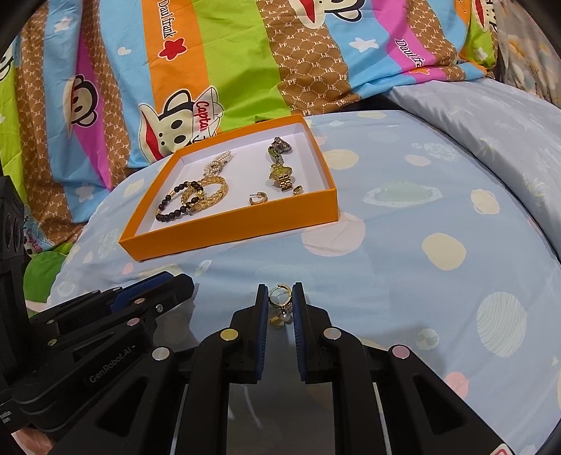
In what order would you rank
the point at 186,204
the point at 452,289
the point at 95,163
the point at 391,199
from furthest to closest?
the point at 95,163 → the point at 186,204 → the point at 391,199 → the point at 452,289

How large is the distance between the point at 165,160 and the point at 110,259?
0.26m

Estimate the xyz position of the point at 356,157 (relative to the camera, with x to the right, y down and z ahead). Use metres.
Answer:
(0.085, -0.079, 0.232)

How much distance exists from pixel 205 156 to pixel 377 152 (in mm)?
256

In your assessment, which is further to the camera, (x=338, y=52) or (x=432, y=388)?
(x=338, y=52)

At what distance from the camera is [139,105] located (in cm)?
36.9

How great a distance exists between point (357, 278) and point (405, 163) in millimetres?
151

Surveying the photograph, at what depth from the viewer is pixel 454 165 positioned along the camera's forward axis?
18.5 centimetres

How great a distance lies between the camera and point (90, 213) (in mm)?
453

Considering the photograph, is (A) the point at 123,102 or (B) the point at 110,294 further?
(A) the point at 123,102

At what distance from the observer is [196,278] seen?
6.41 inches

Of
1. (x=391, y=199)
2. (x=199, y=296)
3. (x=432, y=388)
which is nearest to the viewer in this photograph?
(x=432, y=388)

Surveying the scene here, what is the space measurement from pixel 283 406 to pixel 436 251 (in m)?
0.14

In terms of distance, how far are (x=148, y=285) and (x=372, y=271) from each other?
0.15m

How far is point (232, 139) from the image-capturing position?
12.60 inches

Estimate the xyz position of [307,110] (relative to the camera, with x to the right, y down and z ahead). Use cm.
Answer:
(5.2, -22.7, 38.6)

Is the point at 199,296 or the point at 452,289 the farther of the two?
the point at 199,296

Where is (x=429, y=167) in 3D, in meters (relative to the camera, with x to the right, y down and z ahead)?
(0.158, -0.066, 0.192)

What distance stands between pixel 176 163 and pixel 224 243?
21.1 centimetres

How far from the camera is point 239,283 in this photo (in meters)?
0.15

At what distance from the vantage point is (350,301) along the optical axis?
123mm

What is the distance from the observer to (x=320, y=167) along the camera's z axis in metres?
0.21

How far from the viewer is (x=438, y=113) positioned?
230 mm
